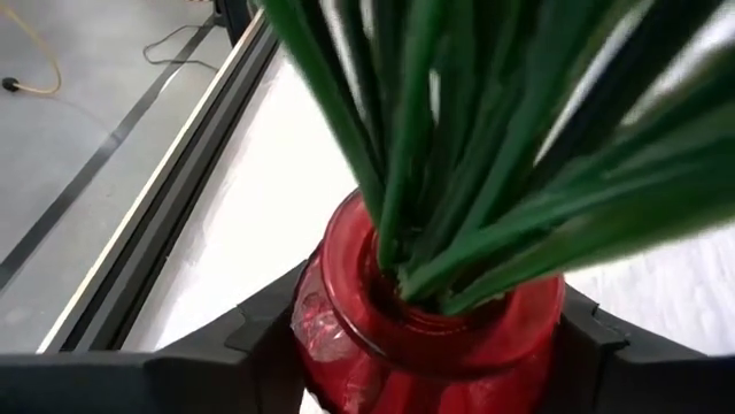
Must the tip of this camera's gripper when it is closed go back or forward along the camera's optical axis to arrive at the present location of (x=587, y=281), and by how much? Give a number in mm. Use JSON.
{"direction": "forward", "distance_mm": 88}

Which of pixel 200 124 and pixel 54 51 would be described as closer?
pixel 200 124

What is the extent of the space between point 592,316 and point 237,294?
173 millimetres

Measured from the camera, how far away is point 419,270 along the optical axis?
0.063 metres

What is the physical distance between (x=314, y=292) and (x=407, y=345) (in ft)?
0.073

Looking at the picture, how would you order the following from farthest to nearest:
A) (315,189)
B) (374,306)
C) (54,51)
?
(54,51)
(315,189)
(374,306)

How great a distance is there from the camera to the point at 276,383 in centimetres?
6.8

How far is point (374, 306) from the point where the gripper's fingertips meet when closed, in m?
0.043

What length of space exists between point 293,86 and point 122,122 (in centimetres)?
166.8

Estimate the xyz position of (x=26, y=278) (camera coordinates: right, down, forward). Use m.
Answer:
(-1.096, 0.217, 1.174)

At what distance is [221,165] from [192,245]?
6.4 centimetres

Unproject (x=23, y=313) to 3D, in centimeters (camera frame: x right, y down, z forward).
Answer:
(-104.2, 30.8, 110.6)

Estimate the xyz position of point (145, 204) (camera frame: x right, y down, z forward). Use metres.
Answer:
(-0.132, -0.004, 0.216)

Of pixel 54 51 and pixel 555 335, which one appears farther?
pixel 54 51

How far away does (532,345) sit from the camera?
0.065 metres

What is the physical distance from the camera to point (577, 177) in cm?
4.4

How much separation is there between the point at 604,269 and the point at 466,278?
0.588 ft

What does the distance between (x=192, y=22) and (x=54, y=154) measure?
1050 mm

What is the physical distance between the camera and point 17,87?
1.774m

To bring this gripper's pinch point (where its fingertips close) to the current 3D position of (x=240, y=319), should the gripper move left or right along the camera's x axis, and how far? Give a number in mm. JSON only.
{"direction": "left", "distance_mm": 34}

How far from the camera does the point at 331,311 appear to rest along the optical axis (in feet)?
0.231

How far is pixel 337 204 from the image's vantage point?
23.2 cm

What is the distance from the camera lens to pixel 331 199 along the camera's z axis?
235 mm

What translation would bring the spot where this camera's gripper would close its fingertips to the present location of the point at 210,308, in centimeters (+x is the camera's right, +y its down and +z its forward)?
(-9.4, 3.2, 8.5)

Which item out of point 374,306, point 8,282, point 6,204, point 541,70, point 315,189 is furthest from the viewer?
point 6,204

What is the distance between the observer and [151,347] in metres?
0.183
